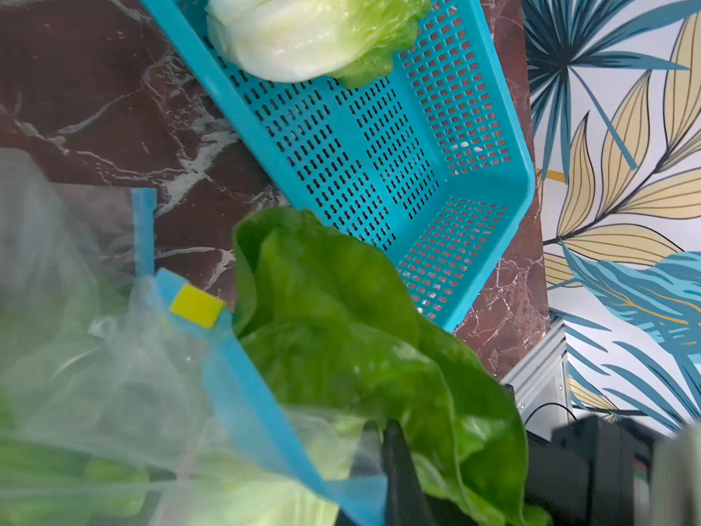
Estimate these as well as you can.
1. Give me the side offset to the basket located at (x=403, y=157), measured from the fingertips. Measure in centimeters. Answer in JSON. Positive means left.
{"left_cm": -2.8}
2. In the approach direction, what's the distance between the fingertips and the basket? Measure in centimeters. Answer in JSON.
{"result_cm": 34.7}
